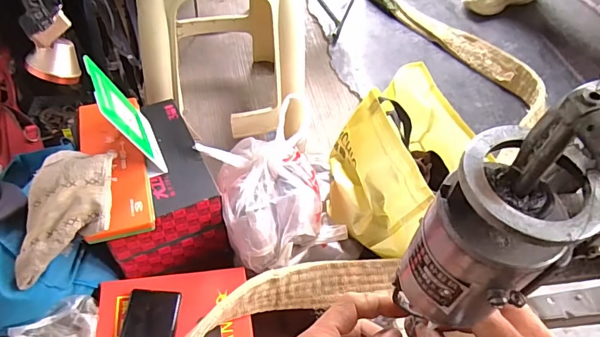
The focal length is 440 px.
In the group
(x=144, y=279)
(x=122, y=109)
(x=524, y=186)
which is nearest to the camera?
(x=524, y=186)

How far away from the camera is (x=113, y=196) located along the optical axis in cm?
56.3

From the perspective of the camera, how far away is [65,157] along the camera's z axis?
56.2 centimetres

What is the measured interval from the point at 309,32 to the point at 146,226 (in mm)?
794

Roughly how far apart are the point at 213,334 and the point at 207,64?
69.6cm

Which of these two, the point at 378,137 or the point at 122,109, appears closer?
the point at 122,109

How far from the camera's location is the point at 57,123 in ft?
2.825

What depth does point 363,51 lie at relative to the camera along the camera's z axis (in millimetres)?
1177

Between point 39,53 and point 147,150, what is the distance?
0.229m

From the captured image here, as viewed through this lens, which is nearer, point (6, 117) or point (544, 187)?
point (544, 187)

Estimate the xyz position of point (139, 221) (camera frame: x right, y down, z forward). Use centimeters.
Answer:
(-20.7, 6.8, 54.9)

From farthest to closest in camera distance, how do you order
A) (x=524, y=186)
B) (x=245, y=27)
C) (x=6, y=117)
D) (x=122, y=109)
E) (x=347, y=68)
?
(x=347, y=68), (x=245, y=27), (x=6, y=117), (x=122, y=109), (x=524, y=186)

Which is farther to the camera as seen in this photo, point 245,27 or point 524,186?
point 245,27

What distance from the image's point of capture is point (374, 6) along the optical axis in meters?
1.248

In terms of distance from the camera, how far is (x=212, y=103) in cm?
101.2

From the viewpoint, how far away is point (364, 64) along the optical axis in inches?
45.25

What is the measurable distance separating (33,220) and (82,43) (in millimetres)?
343

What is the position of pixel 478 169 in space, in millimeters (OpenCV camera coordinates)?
(74, 1, 186)

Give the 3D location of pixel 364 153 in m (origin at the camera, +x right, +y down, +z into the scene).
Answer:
(0.104, -0.024, 0.712)

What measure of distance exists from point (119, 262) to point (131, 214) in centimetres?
11.0

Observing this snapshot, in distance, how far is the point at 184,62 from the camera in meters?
1.076

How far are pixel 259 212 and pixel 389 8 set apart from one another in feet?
2.748

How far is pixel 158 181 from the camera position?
24.17 inches
